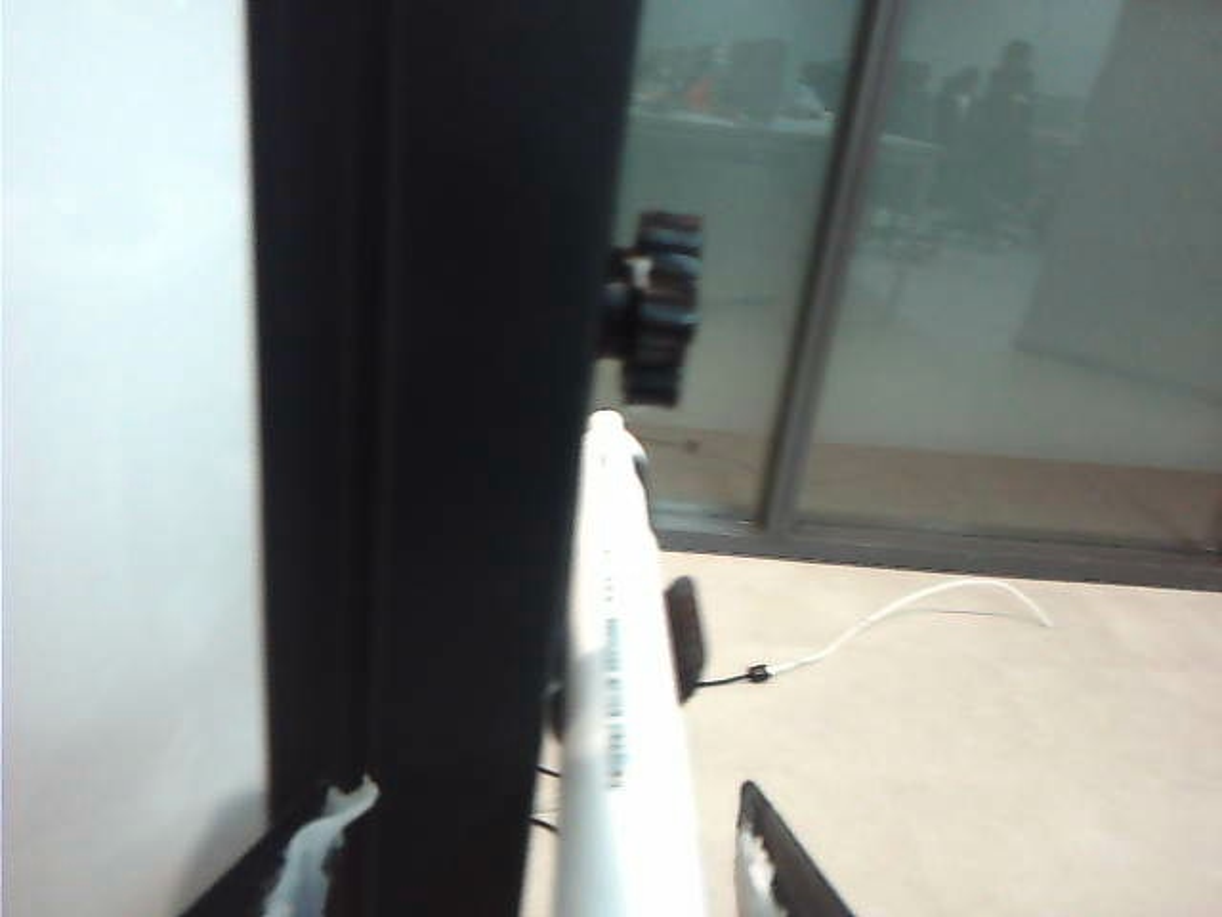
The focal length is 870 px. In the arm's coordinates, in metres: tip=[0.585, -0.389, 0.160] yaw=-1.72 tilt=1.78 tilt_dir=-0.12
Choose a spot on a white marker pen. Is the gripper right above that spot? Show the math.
White marker pen: at (623, 726)
Spot straight below the gripper: (540, 793)
Gap right in the picture ≈ 0.007 m
Gap up in the picture ≈ 0.004 m
Picture right, in the arm's axes = (cos(yaw), sin(yaw)) = (cos(-1.72), sin(-1.72)) = (-0.149, -0.989)
Picture up, in the arm's axes = (-sin(yaw), cos(yaw)) = (0.989, -0.149)
Move = gap right · picture right + gap up · picture up = 0.007 · (-0.149, -0.989) + 0.004 · (0.989, -0.149) = (0.003, -0.008) m
New position = tip + move = (0.585, -0.389) + (0.003, -0.008) = (0.588, -0.397) m
Distance to move = √(0.003² + (-0.008)²) = 0.009 m
Lined up (within 0.02 m)? 0.009 < 0.02, so yes
